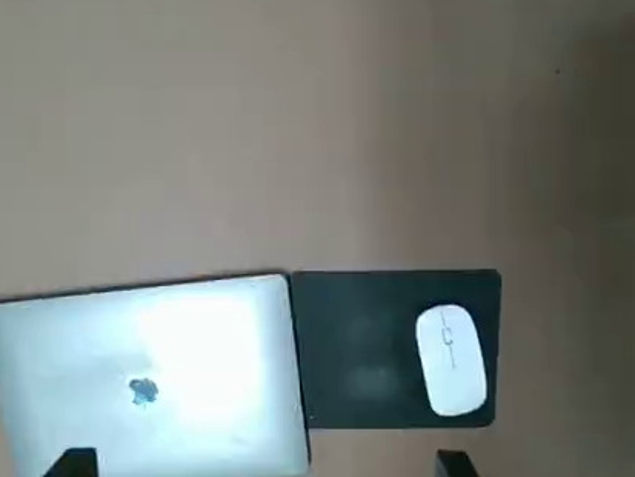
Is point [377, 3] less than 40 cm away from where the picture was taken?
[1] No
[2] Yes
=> [1]
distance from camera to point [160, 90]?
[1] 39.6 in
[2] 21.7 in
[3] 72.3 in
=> [2]
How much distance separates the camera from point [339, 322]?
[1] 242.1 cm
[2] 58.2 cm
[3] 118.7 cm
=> [2]
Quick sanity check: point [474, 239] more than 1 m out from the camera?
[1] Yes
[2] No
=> [2]
